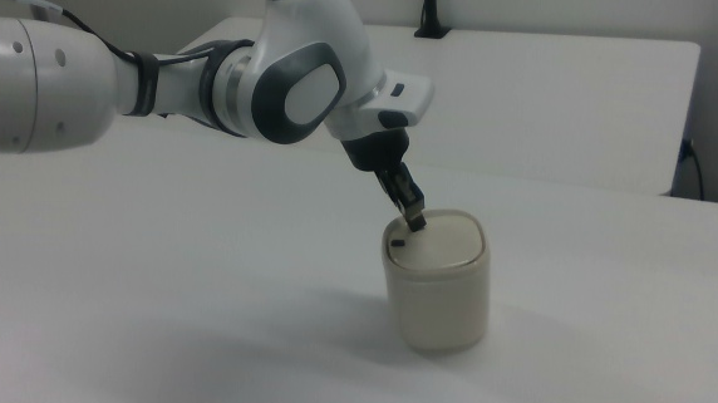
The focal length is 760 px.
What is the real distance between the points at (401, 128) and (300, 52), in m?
0.179
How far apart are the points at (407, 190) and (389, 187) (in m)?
0.035
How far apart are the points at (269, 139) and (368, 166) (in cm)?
15.7
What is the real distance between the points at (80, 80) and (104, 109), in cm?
3.5
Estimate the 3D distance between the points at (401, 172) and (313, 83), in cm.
18.9
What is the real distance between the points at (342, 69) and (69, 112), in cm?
29.7
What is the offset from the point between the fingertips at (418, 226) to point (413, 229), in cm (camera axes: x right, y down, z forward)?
-0.8, 0.3, -1.0
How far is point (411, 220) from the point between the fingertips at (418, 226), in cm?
3.1
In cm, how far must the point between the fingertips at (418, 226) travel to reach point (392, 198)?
7.6
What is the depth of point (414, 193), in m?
0.881
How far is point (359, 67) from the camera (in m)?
0.807
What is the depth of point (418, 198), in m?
0.882
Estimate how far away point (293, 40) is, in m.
0.753
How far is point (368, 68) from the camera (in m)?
0.816
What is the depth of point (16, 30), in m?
0.592
